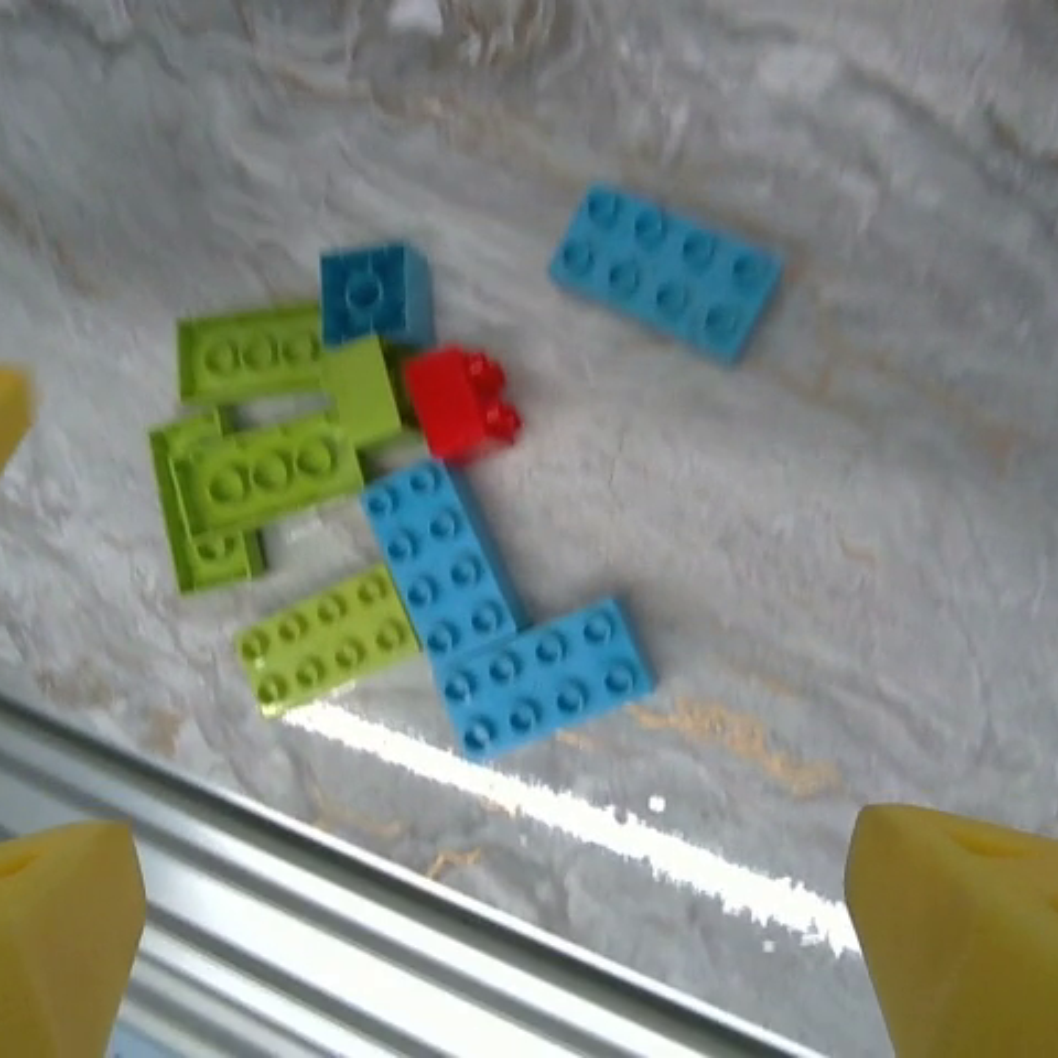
How wide is the small blue brick @ x=375, y=285 where the fingers would close on it in cm? -> 3.6 cm
How far does the small blue brick @ x=375, y=285 lie from the point of view of this shot in cm? -> 28.4 cm
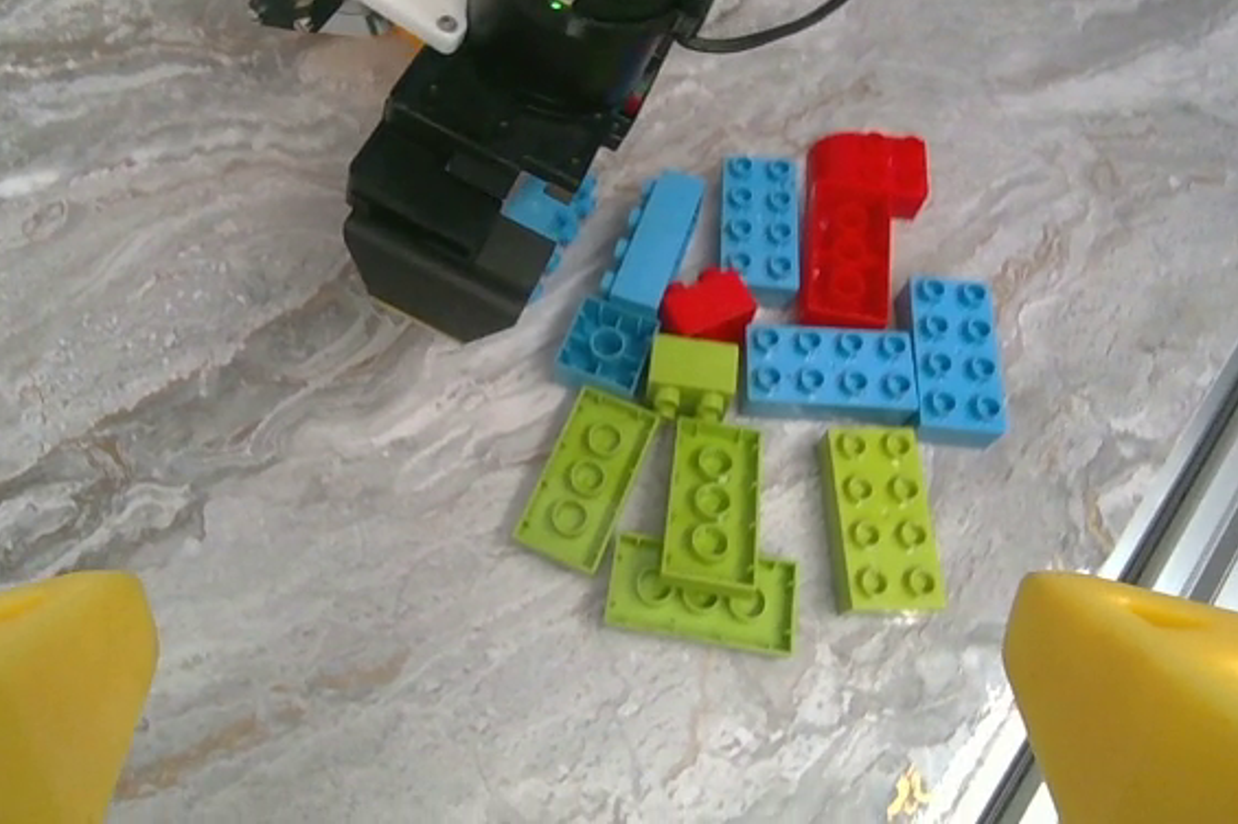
How wide is the studded blue brick @ x=952, y=318 where the fingers would close on it in cm? -> 3.2 cm
How far does the studded blue brick @ x=952, y=318 lie from the point of view of this shot in cm? -> 33.5 cm
